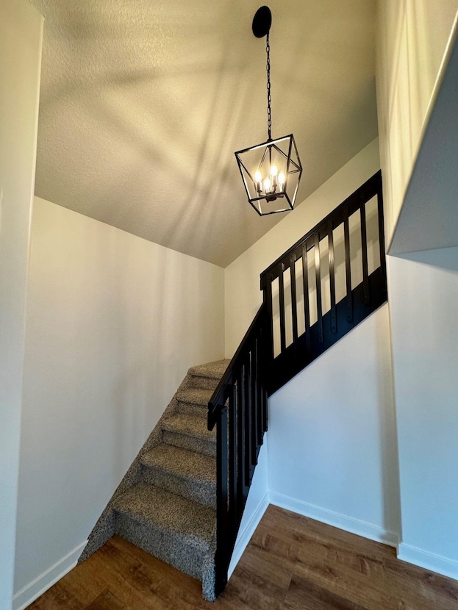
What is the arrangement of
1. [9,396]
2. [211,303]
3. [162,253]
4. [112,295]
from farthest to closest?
[211,303] > [162,253] > [112,295] > [9,396]

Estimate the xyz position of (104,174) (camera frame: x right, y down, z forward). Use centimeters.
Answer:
(-79, -83, 155)

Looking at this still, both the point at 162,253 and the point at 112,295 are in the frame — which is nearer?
the point at 112,295

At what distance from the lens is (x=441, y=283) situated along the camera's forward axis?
63.9 inches

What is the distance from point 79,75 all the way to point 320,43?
1502 millimetres

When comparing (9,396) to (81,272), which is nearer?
(9,396)

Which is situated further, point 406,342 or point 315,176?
point 315,176

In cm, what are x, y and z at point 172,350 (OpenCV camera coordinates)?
(-57, 46, 245)

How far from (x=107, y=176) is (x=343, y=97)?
1.94 m

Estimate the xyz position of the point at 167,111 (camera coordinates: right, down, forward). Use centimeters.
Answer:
(-37, -117, 148)

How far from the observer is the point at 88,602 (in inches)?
52.4

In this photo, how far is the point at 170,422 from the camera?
2244mm

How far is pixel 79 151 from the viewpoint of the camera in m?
1.39

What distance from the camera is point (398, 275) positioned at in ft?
5.64

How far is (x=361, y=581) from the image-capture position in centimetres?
144

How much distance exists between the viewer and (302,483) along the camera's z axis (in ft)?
6.71

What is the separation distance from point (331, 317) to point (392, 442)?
1004mm

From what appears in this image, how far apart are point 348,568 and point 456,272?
2.04 m

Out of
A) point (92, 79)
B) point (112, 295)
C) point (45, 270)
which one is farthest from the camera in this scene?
point (112, 295)

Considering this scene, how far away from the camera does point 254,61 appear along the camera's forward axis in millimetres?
1515

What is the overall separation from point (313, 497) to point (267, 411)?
2.45 ft

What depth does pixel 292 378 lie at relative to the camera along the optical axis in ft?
6.97

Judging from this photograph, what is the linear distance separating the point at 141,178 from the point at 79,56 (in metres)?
0.65
